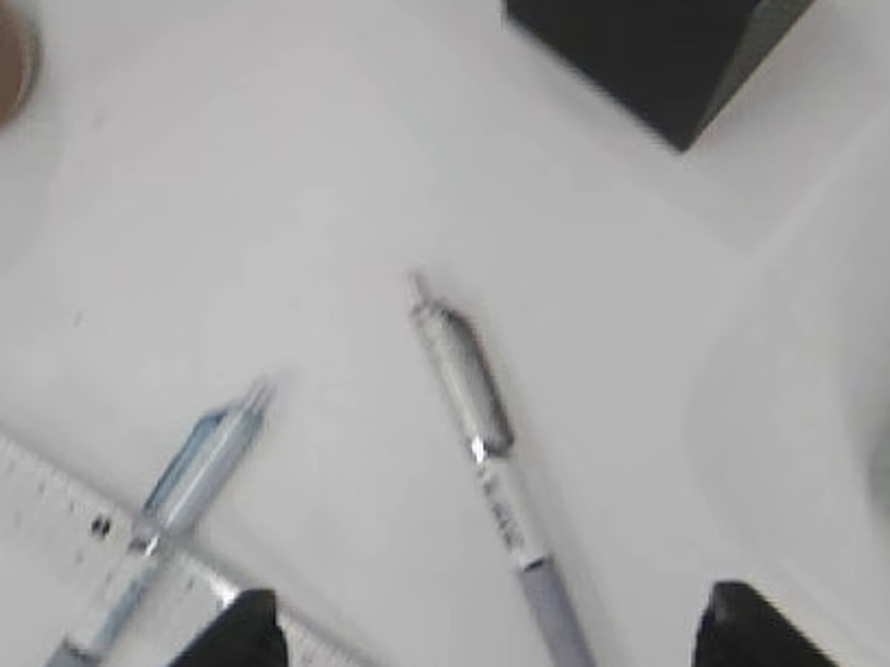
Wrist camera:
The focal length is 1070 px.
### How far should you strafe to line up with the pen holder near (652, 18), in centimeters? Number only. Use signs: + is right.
4.5

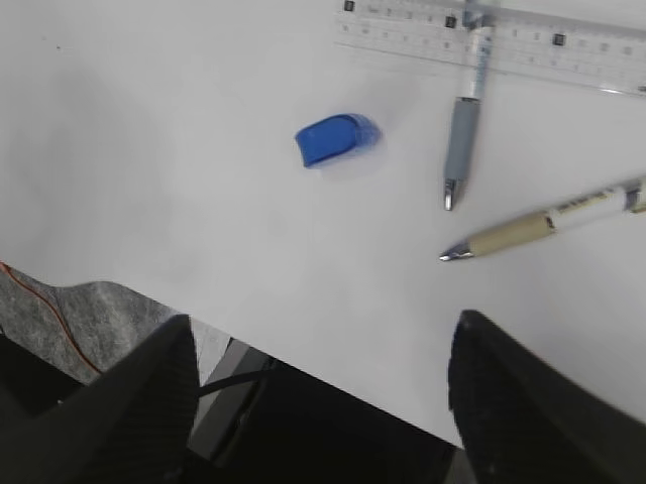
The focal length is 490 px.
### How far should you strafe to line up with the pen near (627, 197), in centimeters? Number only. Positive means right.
14.1

